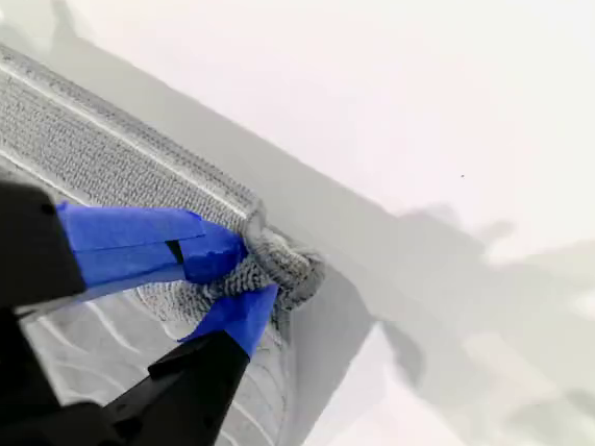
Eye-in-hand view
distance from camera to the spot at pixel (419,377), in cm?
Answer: 20.2 centimeters or so.
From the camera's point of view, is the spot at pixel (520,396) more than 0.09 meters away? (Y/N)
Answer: Y.
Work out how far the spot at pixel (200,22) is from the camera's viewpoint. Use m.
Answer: I'd say 0.196 meters.
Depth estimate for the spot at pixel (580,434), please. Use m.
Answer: About 0.180 meters.
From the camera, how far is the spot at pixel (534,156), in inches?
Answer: Estimated at 6.2 inches.
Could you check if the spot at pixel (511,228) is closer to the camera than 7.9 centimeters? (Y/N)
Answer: N.
